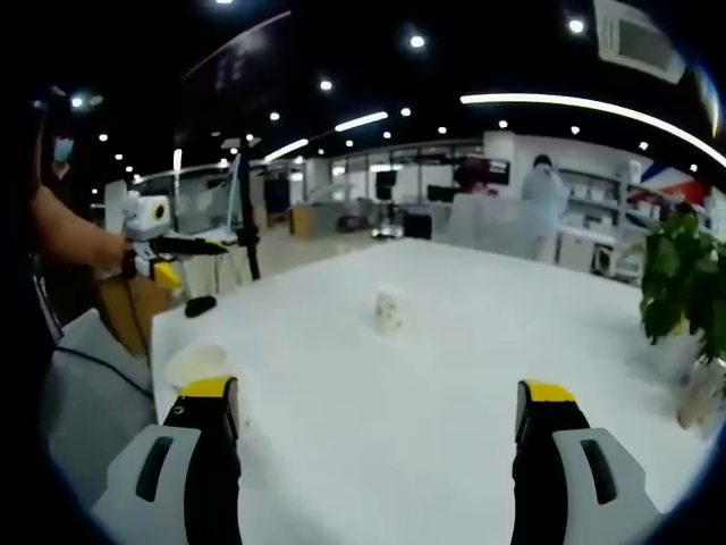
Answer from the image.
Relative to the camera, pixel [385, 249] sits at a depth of 105.3 centimetres.
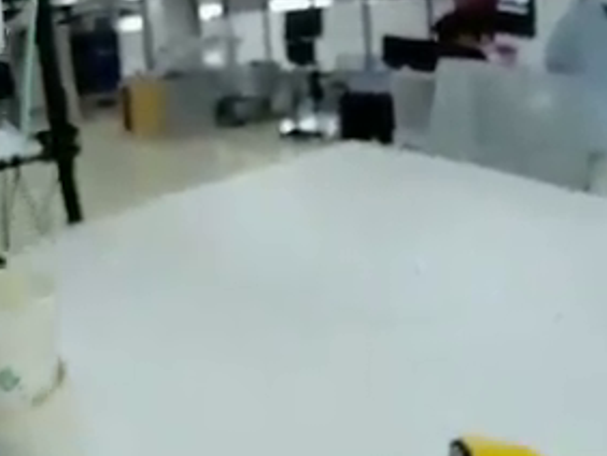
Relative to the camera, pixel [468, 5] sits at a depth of 259.3 centimetres.
